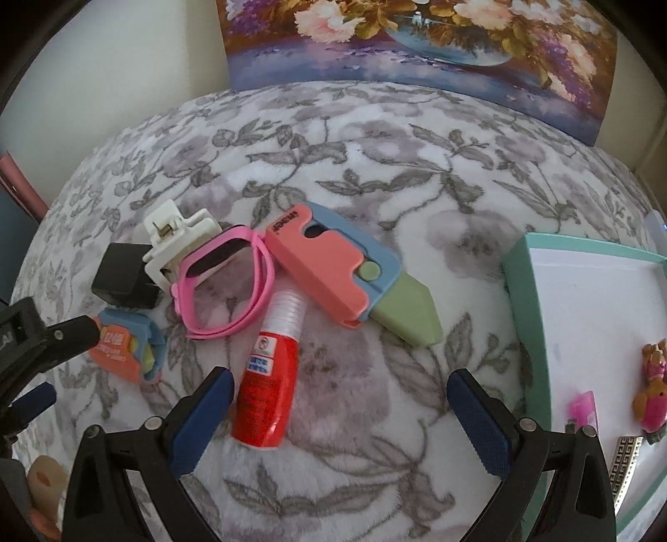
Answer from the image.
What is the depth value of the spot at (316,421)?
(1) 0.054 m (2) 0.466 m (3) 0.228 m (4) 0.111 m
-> 4
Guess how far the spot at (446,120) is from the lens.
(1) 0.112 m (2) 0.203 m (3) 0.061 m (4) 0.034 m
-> 2
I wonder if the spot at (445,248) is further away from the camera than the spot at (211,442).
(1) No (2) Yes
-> 2
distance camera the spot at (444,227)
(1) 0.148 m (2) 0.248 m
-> 1
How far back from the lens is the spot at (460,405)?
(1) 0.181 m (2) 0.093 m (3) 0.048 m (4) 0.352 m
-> 2
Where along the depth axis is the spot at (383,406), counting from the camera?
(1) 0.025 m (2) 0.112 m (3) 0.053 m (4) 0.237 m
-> 2
